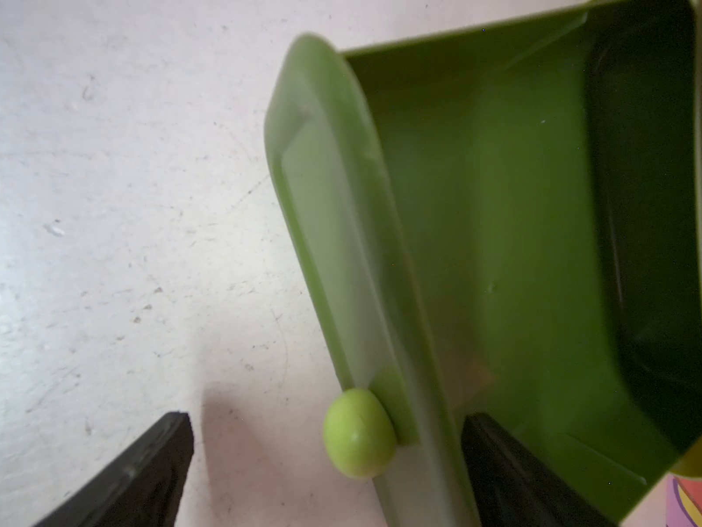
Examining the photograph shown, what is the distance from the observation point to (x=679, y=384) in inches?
6.77

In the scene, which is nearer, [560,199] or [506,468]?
[506,468]

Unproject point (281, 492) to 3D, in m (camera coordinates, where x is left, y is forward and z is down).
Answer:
(0.029, 0.123, 0.090)

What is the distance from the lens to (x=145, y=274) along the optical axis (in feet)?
0.32

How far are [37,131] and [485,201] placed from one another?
0.17 m

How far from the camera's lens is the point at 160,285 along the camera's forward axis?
9.9 cm

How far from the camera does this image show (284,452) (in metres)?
0.12

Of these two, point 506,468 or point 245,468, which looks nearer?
point 506,468

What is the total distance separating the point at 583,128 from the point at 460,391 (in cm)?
14.5

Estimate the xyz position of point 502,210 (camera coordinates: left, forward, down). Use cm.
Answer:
(-7.1, 14.4, -2.3)

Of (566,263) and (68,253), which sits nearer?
(68,253)

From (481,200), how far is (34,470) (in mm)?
188

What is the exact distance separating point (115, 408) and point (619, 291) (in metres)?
0.26

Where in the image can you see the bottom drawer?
(496,204)

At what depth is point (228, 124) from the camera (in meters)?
0.10

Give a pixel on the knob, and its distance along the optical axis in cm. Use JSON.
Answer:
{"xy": [357, 432], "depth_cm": 9.0}

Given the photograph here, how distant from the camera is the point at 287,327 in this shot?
0.393 feet

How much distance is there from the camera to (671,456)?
0.498ft

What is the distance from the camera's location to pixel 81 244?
89mm
